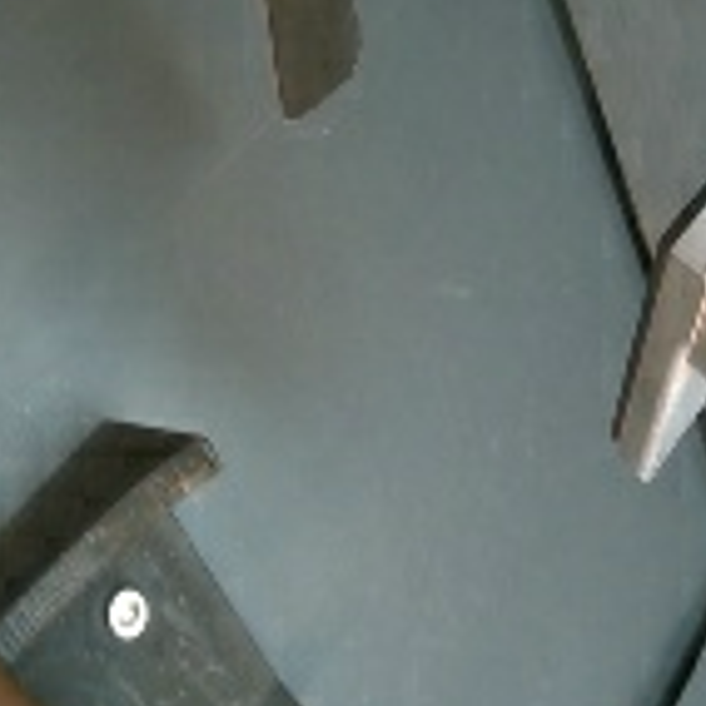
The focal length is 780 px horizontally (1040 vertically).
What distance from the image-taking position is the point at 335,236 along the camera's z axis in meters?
0.255

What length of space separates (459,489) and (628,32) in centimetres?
15.1

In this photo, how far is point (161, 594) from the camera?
21.7 centimetres

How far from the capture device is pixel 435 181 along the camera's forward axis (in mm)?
276

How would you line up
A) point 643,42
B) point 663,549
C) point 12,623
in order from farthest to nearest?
point 663,549, point 643,42, point 12,623

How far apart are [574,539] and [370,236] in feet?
0.426

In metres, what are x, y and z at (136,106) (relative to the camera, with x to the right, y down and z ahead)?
(-0.060, -0.051, 0.224)

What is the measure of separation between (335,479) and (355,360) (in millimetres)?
30

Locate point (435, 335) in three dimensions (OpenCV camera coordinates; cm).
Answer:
(3.0, -0.5, 27.5)

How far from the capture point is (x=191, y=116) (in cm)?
23.2

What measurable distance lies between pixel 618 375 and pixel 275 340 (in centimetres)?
16.0

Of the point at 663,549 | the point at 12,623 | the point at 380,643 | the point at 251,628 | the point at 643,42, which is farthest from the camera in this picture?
the point at 663,549

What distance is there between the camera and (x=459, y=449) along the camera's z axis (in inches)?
11.01

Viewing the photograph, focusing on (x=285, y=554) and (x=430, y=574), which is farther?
(x=430, y=574)

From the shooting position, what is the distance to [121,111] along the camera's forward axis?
0.222 metres

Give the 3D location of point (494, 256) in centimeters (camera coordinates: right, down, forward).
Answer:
(5.4, -2.7, 29.0)

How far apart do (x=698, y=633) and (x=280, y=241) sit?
0.250 m

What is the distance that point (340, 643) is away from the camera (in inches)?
9.97

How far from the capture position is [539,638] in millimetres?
298

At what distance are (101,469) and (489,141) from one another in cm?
17.1

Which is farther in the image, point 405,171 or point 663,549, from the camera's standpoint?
point 663,549

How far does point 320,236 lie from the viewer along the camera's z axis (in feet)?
0.829

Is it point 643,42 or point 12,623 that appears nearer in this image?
point 12,623
